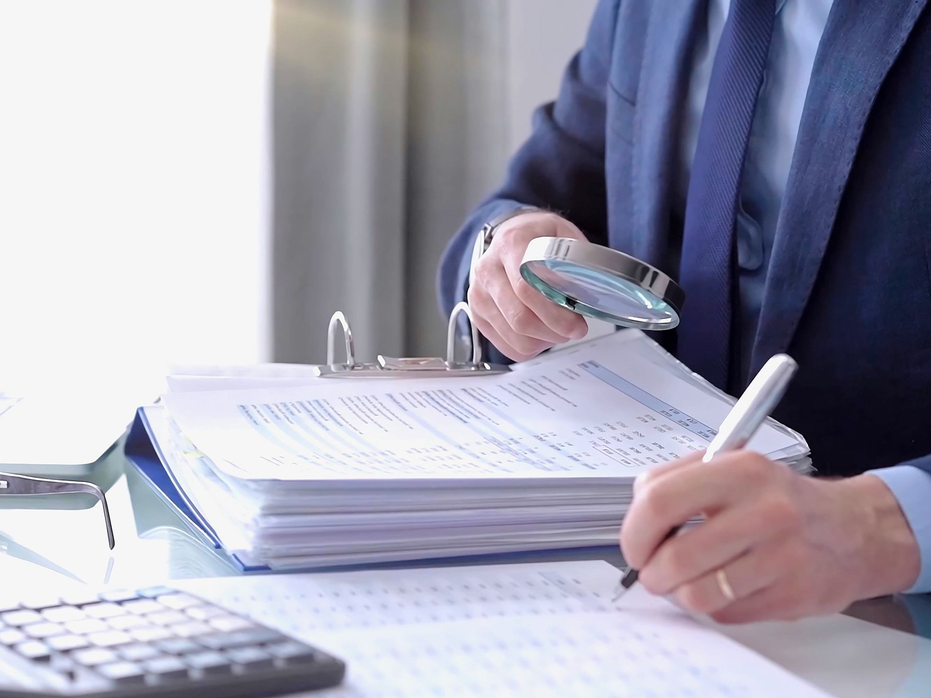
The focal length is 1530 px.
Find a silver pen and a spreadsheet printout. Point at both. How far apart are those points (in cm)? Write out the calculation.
Silver pen: pixel (739, 426), depth ≈ 53.9 cm
Spreadsheet printout: pixel (505, 667), depth ≈ 46.4 cm
Difference in the image plane ≈ 11.3 cm
Depth difference = 53.9 − 46.4 = 7.5 cm
Straight-line distance = √(difference in the image plane² + depth difference²) = √(11.3² + 7.5²) = 13.6 cm
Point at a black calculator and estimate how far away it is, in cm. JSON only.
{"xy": [58, 654], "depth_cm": 44.2}
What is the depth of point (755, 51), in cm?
81.3
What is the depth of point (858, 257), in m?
0.752
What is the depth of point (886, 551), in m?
0.537
